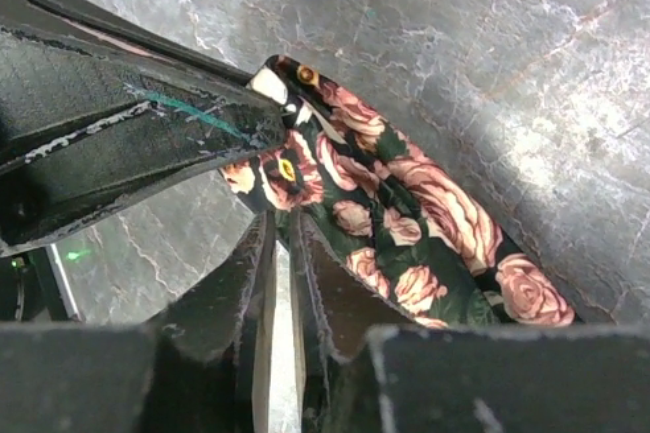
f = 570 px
From fingertips to the fabric seen at x=420, y=244, what's the distance in millimetres? Use a full sentence.
Right now, the fabric seen at x=420, y=244 is 36 mm from the gripper tips.
